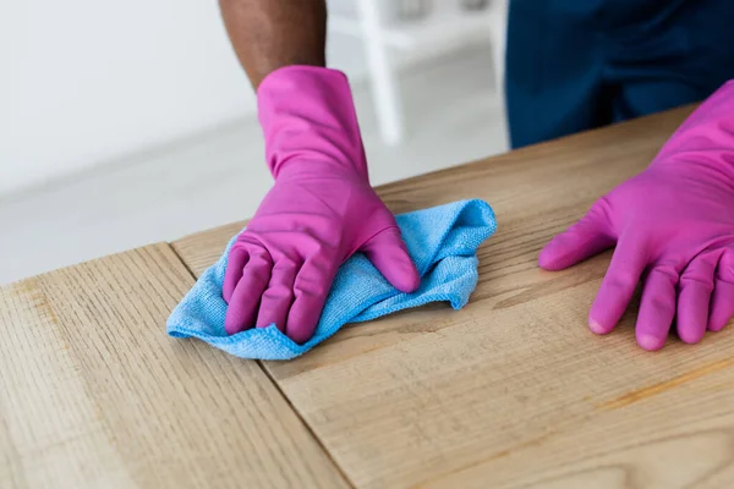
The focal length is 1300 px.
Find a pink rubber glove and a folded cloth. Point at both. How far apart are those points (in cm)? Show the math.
Pink rubber glove: pixel (308, 208), depth ≈ 119.4 cm
Folded cloth: pixel (354, 285), depth ≈ 112.8 cm
Gap across the image ≈ 8.0 cm
Depth gap = 119.4 − 112.8 = 6.6 cm
Straight-line distance = √(gap across the image² + depth gap²) = √(8.0² + 6.6²) = 10.4 cm
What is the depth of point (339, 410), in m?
1.00
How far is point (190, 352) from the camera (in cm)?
108.7
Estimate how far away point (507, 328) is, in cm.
107.4
